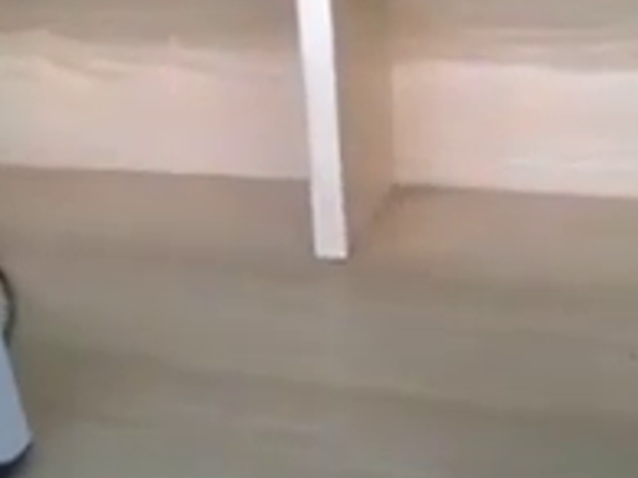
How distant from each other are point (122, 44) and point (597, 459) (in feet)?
1.32

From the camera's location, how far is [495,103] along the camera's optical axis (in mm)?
595

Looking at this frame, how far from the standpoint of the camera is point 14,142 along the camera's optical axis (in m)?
0.73

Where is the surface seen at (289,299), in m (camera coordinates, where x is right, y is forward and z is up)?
(-0.017, 0.534, -0.031)

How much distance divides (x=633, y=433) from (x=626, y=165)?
20.9 cm

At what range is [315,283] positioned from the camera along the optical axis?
1.799 ft

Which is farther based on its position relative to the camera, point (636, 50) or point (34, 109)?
point (34, 109)

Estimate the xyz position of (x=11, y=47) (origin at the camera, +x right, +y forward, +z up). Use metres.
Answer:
(-0.209, 0.704, 0.129)

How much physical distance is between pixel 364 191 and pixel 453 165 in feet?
0.20

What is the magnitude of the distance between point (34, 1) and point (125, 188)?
13.7 cm

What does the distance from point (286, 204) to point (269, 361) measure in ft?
0.54

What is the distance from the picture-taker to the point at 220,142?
66.8 cm

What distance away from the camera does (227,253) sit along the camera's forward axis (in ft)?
1.91

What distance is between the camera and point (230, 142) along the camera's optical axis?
26.24 inches

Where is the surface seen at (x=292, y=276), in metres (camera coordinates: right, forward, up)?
(-0.016, 0.554, -0.020)

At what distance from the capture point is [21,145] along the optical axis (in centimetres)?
73.3

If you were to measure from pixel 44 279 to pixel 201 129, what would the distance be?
0.506 feet

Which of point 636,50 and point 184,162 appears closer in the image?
point 636,50

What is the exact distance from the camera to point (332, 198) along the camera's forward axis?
1.849 ft

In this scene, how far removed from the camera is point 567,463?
406 millimetres
